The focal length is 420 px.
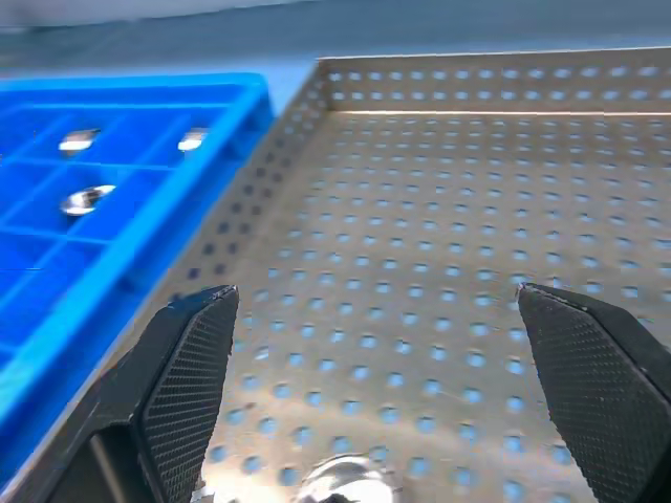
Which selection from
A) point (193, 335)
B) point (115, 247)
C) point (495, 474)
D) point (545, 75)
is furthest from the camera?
point (545, 75)

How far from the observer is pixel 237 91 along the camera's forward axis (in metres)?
0.273

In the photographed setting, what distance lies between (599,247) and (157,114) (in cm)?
29.3

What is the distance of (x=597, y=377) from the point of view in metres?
0.072

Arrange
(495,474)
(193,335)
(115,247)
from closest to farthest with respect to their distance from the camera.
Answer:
(193,335) → (495,474) → (115,247)

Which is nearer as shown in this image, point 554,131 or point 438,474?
point 438,474

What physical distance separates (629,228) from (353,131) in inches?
7.28

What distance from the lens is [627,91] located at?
0.263m

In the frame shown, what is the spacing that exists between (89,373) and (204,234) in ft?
0.265

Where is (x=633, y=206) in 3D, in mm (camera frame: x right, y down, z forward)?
(165, -24, 221)

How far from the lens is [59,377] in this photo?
15.4 cm

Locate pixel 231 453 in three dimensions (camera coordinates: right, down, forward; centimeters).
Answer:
(-4.1, 8.4, 17.1)

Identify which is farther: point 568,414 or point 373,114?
point 373,114

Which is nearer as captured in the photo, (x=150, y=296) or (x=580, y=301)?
(x=580, y=301)

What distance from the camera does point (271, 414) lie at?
180mm

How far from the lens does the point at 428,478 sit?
15.3 centimetres

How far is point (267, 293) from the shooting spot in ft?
0.731

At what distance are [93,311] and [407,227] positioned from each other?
6.36 inches

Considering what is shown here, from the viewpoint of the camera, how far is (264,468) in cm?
16.5

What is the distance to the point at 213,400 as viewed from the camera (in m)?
0.083

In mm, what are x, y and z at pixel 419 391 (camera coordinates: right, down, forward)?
(39, 60, 176)

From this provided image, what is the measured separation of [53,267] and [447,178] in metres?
0.227

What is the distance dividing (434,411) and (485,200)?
0.130 m
